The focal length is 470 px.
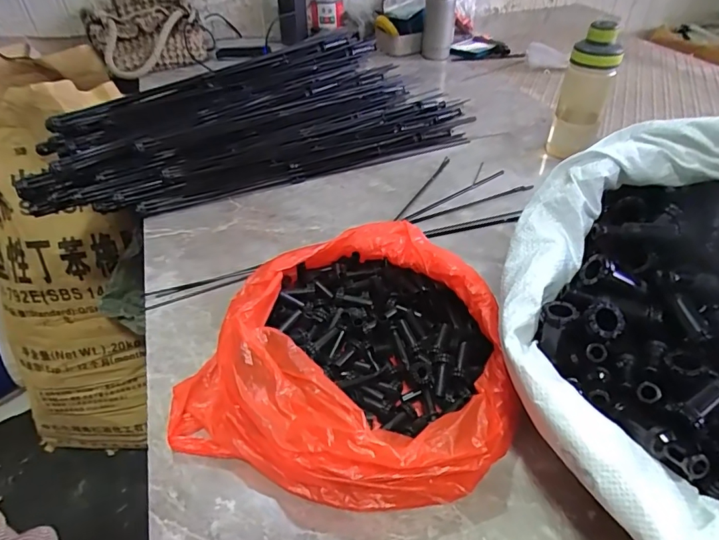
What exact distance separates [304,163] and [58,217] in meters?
0.529

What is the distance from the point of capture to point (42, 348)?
1035mm

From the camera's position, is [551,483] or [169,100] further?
[169,100]

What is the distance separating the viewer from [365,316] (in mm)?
474

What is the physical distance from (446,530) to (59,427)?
1179mm

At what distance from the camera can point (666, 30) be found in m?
1.691

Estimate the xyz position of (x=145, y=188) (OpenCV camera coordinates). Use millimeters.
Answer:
(-300, -114, 660)

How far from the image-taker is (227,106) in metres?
0.768

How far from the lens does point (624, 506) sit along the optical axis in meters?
0.269

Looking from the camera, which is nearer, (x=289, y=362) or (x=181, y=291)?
(x=289, y=362)

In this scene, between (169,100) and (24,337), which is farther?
(24,337)

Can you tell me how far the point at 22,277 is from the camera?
3.172 ft

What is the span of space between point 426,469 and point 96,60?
51.35 inches

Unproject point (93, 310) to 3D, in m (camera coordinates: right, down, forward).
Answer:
(-0.567, 0.087, 1.005)

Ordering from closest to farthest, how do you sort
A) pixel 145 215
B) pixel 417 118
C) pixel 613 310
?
pixel 613 310 < pixel 145 215 < pixel 417 118

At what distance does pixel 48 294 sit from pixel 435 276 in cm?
88.1

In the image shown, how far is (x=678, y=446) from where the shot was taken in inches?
10.67

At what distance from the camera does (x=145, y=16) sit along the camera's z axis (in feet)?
3.969

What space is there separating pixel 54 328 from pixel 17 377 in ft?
1.565

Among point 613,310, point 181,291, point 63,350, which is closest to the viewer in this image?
point 613,310

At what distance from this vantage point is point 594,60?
682mm

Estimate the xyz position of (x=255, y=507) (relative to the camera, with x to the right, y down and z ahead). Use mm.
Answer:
(-77, 175, 349)

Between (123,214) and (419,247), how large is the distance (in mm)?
685
